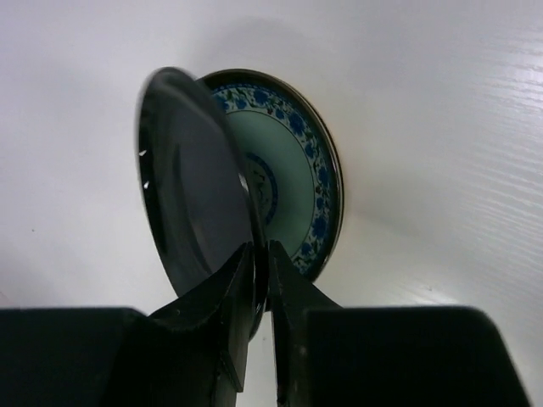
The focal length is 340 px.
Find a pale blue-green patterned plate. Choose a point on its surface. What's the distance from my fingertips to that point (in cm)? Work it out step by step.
Where the fingertips would meet: pixel (261, 249), depth ≈ 14.9 cm
Pale blue-green patterned plate: pixel (293, 181), depth ≈ 19.6 cm
Forward = object depth - fingertip depth = 19.6 - 14.9 = 4.7 cm
Right of the fingertips ≈ 1.7 cm
Down from the fingertips ≈ -3.3 cm
Straight-line distance = √(forward² + right² + down²) = √(4.7² + 1.7² + (-3.3)²) = 6.0 cm
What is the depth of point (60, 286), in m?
0.38
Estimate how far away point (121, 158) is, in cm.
29.7
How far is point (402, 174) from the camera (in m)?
0.18
